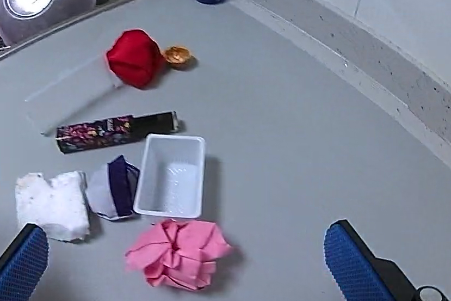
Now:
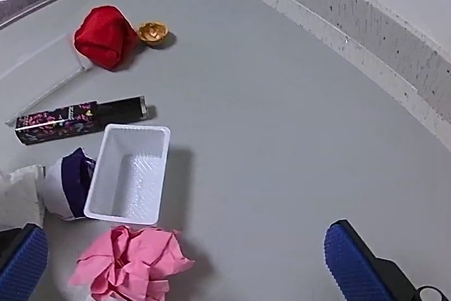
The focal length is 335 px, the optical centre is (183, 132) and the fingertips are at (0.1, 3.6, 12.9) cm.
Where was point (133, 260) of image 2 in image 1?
[184, 246]
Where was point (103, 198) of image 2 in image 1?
[146, 199]
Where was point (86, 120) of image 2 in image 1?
[125, 131]
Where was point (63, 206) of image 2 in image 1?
[109, 206]
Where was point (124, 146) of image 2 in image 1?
[161, 154]
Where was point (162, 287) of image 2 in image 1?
[210, 269]
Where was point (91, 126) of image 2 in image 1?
[129, 136]
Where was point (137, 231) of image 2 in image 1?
[183, 223]
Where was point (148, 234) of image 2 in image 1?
[195, 225]
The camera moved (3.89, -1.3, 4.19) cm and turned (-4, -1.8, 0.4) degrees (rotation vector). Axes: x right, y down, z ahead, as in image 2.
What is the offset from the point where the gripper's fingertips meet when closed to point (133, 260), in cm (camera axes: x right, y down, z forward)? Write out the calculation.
Match in image 1: (184, 246)
Lens distortion: small
With the camera's turn undone = (184, 246) rotated by (4, 1.8, -0.4) degrees = (195, 220)
Shift in x = 195 - 133 = 62 px
Pixels from centre = 195 - 183 = 12 px
Depth = (focal length * move right - pixels from centre * move ahead) / shift = (335 * 3.89 - 12 * 4.19) / 62 = (1303.15 - 50.28) / 62 = 1252.87 / 62 = 20.2 cm
Right of the camera ~ -3.2 cm
Down from the camera ~ 8.1 cm
Offset = (right, down, depth) - fingertips = (-3.2, 8.1, 20.2) - (0.1, 3.6, 12.9) = (-3.3, 4.5, 7.3) cm
Would closing now pinch that exact spot? no
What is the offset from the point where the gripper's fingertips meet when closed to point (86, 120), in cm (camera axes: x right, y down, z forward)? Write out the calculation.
Match in image 1: (125, 131)
Lens distortion: small
With the camera's turn undone = (125, 131) rotated by (4, 1.8, -0.4) degrees = (136, 108)
Shift in x = 136 - 86 = 50 px
Pixels from centre = 136 - 183 = -47 px
Depth = (focal length * move right - pixels from centre * move ahead) / shift = (335 * 3.89 - (-47) * 4.19) / 50 = (1303.15 - (-196.93)) / 50 = 1500.08 / 50 = 30.0 cm
Right of the camera ~ -8.9 cm
Down from the camera ~ -1.1 cm
Offset = (right, down, depth) - fingertips = (-8.9, -1.1, 30.0) - (0.1, 3.6, 12.9) = (-9.0, -4.7, 17.1) cm
Would closing now pinch that exact spot? no
